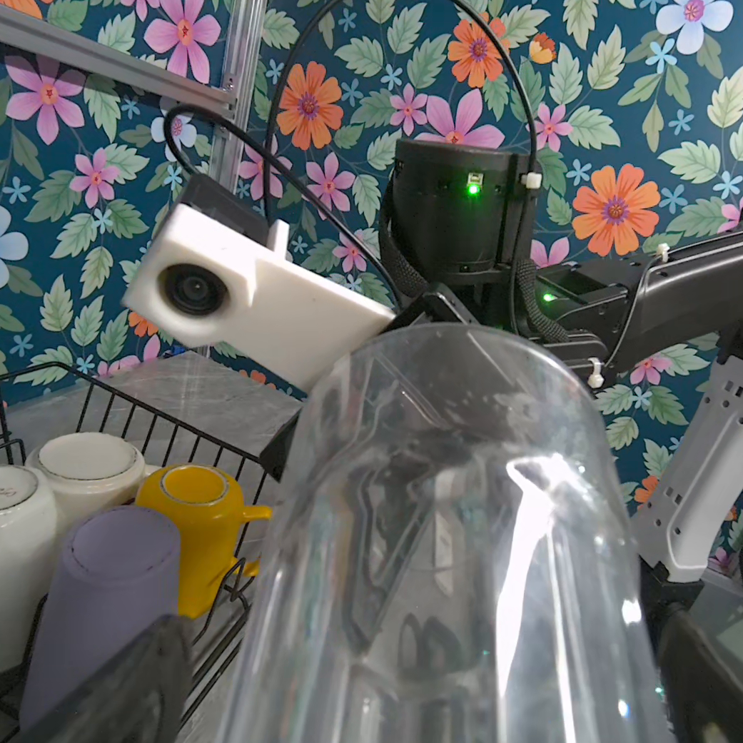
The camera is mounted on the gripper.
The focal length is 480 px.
Input: To push the yellow mug at <191, 493> away from the gripper, which side of it should your hand go on, right or left, as seen from the camera?
Output: Right
Input: Suppose a half-photo thumbnail must include the lilac tumbler at <115, 585>. Which half, right or left, should it show?
Output: Left
Input: Would a student be correct in claiming the camera is closer to the yellow mug at <191, 493> than to the lilac tumbler at <115, 585>?
Output: No
Input: Were the two exactly the same model, which would appear tinier in this gripper's view, the lilac tumbler at <115, 585> or the yellow mug at <191, 493>?
Output: The yellow mug
